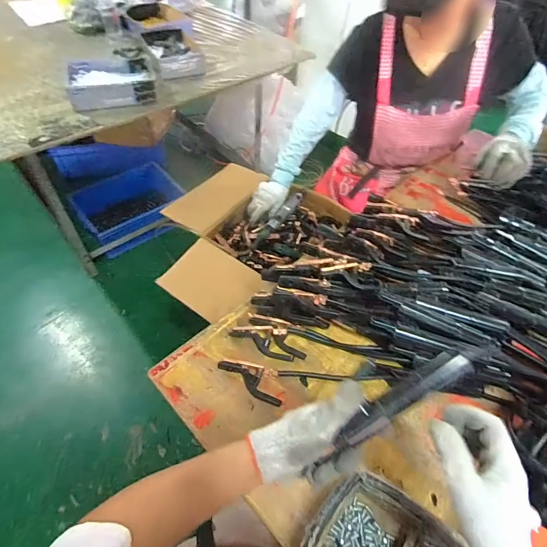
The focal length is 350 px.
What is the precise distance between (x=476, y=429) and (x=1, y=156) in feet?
3.942

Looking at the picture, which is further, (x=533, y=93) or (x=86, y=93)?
(x=86, y=93)

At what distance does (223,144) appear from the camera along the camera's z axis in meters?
2.267

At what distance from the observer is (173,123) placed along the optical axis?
8.244 ft

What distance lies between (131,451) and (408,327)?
1.115 m

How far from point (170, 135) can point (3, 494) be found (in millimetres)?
2232

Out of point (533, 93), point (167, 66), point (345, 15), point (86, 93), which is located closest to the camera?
point (533, 93)

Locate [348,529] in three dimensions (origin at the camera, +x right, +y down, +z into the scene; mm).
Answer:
(100, 343, 474)

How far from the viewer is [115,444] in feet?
4.103

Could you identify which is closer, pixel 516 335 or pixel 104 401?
pixel 516 335

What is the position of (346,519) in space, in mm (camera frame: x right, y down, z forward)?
(99, 333, 481)

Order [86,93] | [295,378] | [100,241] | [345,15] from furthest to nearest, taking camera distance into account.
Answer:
[345,15], [100,241], [86,93], [295,378]

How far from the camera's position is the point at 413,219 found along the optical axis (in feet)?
2.550

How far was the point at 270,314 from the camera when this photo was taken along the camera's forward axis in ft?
2.089

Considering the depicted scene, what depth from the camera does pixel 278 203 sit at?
109.9 cm

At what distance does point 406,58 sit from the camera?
2.819 ft

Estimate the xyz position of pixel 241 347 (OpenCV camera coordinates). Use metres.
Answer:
(-0.058, 0.134, 0.640)

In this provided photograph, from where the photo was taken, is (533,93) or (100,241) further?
(100,241)

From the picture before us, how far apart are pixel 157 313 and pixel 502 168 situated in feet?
4.442

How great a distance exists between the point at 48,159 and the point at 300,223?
1573 mm

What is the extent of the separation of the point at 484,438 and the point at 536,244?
58.0 centimetres

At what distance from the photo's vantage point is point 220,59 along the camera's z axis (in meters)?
1.379

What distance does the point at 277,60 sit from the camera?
1442 millimetres
